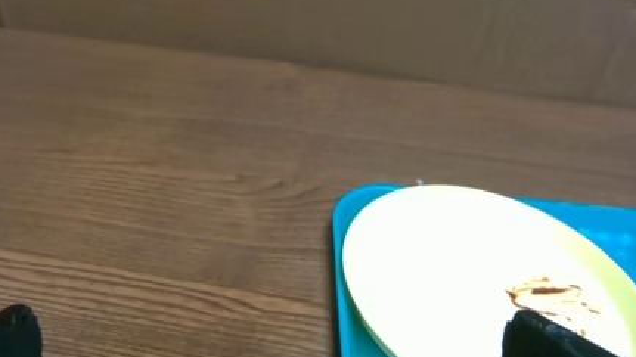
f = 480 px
1. If the yellow-green plate near x=492, y=294 were pushed to the left in the image, would it end up nearer the photo's centre?
yes
2. To centre the yellow-green plate near x=492, y=294 in the photo, should the yellow-green plate near x=492, y=294 be slid right or left, as seen from the camera?
left
